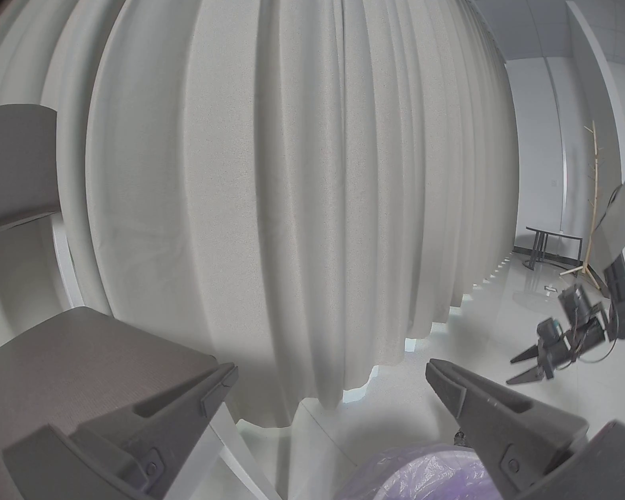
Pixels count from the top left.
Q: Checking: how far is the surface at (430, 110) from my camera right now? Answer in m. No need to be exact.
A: Looks like 0.55 m.
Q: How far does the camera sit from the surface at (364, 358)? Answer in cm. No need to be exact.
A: About 55 cm from the camera.
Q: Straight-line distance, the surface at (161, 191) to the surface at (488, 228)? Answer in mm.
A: 1551 mm or so.
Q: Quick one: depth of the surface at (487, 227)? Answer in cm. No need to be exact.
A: It's roughly 103 cm from the lens.
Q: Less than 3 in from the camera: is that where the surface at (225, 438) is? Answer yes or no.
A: No.
